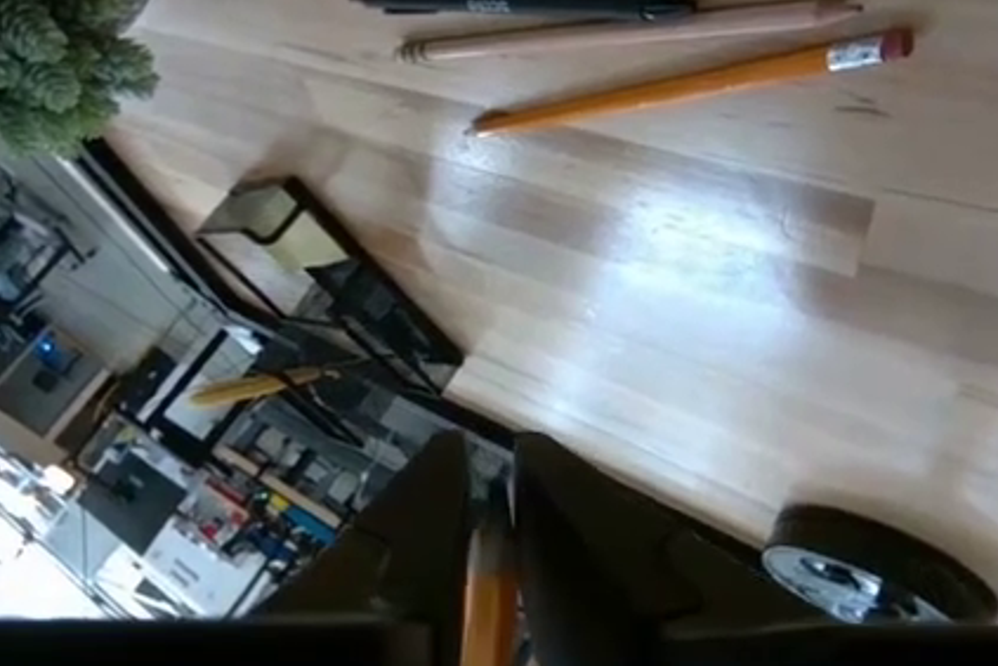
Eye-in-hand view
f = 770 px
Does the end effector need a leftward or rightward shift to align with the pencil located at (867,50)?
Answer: right
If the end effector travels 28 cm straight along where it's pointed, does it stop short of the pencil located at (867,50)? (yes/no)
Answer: No.
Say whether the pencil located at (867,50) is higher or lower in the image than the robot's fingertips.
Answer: Higher.
